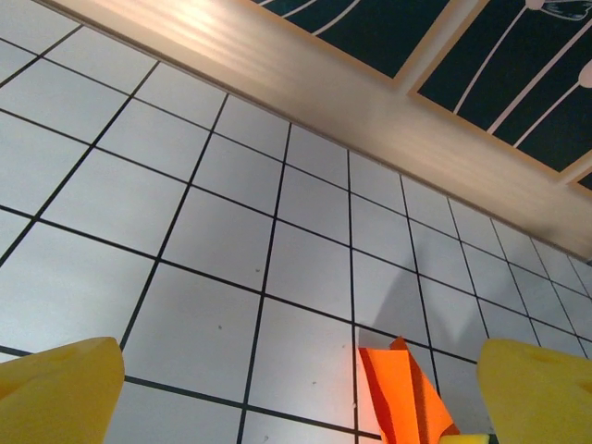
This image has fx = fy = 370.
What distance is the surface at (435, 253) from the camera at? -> 50.9 centimetres.
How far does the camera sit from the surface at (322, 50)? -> 50.7 centimetres.
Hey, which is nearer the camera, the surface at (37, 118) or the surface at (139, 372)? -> The surface at (139, 372).
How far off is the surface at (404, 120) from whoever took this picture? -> 57.2 centimetres.
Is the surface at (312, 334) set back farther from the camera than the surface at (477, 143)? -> No.
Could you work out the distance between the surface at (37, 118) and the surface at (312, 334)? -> 33.5 centimetres.
